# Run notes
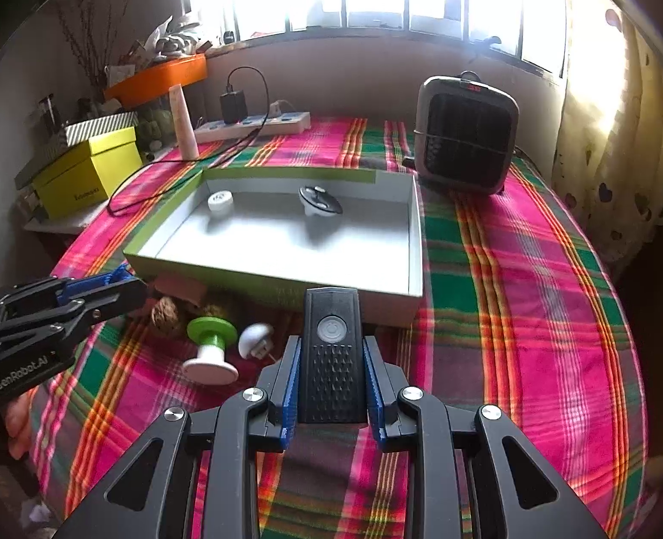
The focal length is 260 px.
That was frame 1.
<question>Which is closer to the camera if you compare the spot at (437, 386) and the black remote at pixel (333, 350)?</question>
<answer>The black remote at pixel (333, 350) is closest.</answer>
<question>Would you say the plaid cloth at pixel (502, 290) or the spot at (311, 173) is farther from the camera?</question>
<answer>That would be the spot at (311, 173).</answer>
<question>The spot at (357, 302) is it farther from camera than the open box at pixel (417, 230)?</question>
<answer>no</answer>
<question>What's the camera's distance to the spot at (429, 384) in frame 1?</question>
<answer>That's 139mm.</answer>
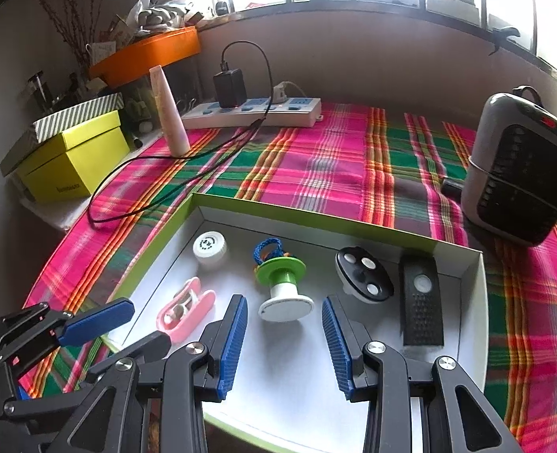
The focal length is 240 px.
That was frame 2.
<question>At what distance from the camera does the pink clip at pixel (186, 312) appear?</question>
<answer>Maybe 150mm.</answer>
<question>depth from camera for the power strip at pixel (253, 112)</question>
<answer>Close to 357mm.</answer>
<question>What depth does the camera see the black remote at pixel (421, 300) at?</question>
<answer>Roughly 125mm from the viewpoint.</answer>
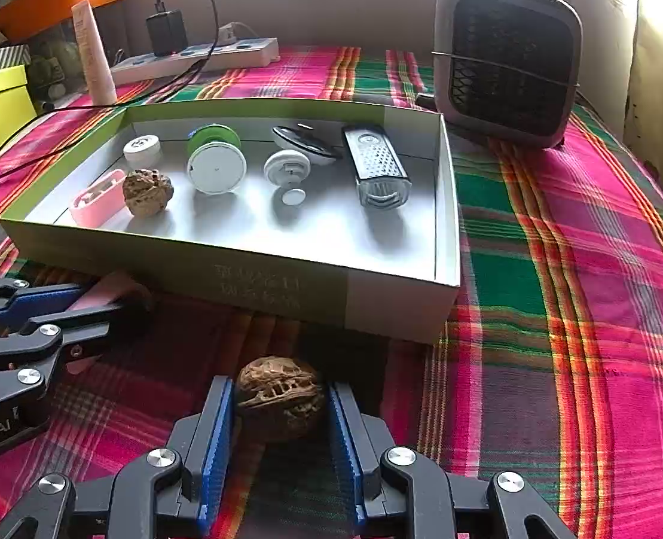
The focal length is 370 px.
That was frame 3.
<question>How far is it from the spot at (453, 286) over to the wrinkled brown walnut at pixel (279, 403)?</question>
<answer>Looks like 65mm.</answer>
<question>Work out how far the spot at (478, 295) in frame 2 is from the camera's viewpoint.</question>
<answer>Looks like 112mm.</answer>
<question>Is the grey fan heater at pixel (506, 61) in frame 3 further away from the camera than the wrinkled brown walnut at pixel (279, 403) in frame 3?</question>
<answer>yes</answer>
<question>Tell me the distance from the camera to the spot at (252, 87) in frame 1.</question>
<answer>About 532mm.</answer>
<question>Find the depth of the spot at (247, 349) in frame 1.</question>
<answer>140mm.</answer>
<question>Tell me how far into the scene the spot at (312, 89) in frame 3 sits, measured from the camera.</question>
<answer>Looks like 332mm.</answer>
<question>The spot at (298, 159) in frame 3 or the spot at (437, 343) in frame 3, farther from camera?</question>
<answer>The spot at (298, 159) in frame 3 is farther.</answer>
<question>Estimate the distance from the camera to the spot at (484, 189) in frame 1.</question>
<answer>About 259mm from the camera.</answer>
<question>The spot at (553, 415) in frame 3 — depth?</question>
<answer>Estimated at 119mm.</answer>
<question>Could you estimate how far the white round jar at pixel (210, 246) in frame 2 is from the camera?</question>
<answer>It's 180mm away.</answer>
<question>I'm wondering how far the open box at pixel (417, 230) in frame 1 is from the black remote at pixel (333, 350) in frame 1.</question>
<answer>Straight line: 120mm.</answer>
